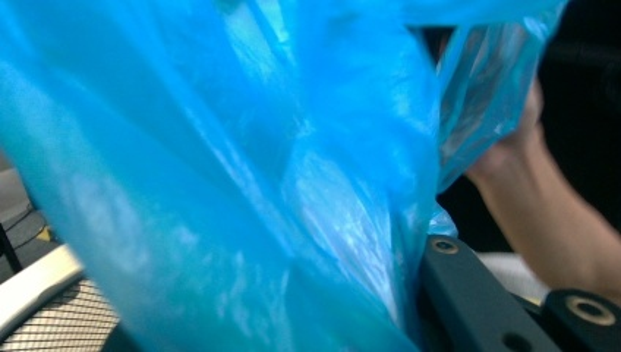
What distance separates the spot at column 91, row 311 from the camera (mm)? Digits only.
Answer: 445
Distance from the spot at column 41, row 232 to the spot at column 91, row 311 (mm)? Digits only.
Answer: 1370
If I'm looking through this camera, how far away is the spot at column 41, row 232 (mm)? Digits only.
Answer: 1450
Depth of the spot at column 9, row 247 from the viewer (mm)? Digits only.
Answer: 896
